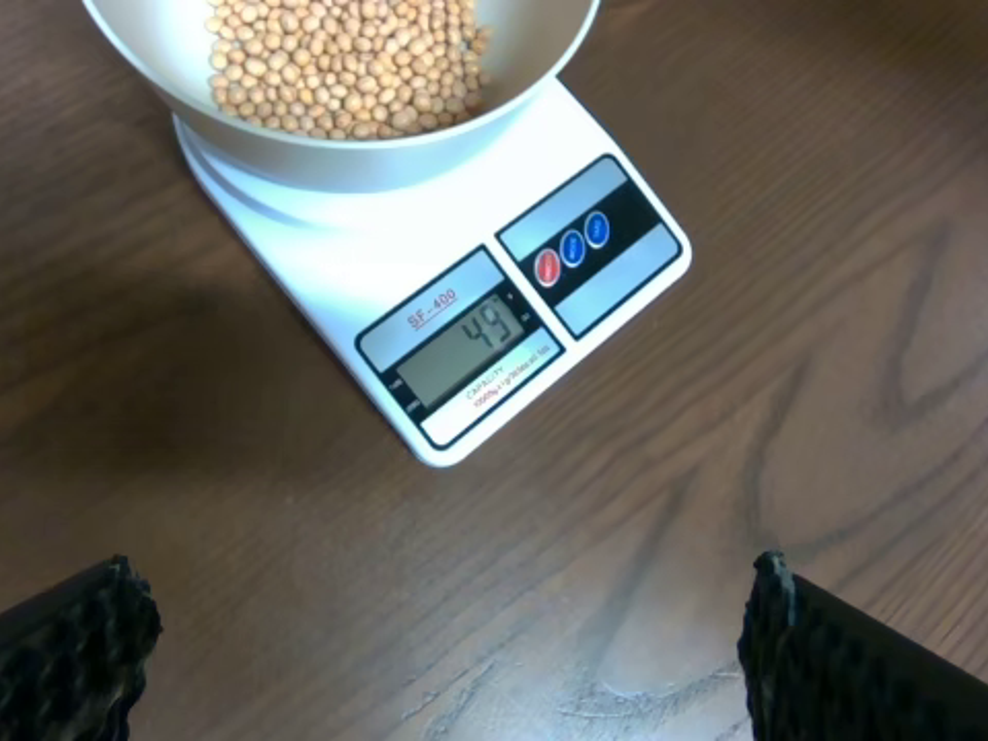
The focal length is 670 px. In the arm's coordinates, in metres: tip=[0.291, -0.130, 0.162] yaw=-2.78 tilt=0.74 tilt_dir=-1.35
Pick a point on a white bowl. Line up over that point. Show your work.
White bowl: at (268, 147)
Spot straight below the gripper: (396, 578)
Gap right in the picture ≈ -0.044 m
Gap up in the picture ≈ 0.120 m
Picture right, in the arm's axes = (cos(yaw), sin(yaw)) = (cos(-2.78), sin(-2.78)) = (-0.935, -0.354)
Picture up, in the arm's axes = (-sin(yaw), cos(yaw)) = (0.354, -0.935)
Move = gap right * picture right + gap up * picture up = -0.044 * (-0.935, -0.354) + 0.120 * (0.354, -0.935) = (0.084, -0.097) m
Target = tip + move = (0.291, -0.130) + (0.084, -0.097) = (0.375, -0.227) m
Distance to move = sqrt(0.084^2 + (-0.097)^2) = 0.128 m
Already lined up (within 0.02 m)? 0.128 >= 0.02, so no
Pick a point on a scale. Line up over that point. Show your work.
Scale: at (464, 278)
Spot straight below the gripper: (396, 578)
Gap right in the picture ≈ 0.024 m
Gap up in the picture ≈ 0.116 m
Picture right, in the arm's axes = (cos(yaw), sin(yaw)) = (cos(-2.78), sin(-2.78)) = (-0.935, -0.354)
Picture up, in the arm's axes = (-sin(yaw), cos(yaw)) = (0.354, -0.935)
Move = gap right * picture right + gap up * picture up = 0.024 * (-0.935, -0.354) + 0.116 * (0.354, -0.935) = (0.019, -0.117) m
Target = tip + move = (0.291, -0.130) + (0.019, -0.117) = (0.310, -0.247) m
Distance to move = sqrt(0.019^2 + (-0.117)^2) = 0.119 m
Already lined up (within 0.02 m)? 0.119 >= 0.02, so no
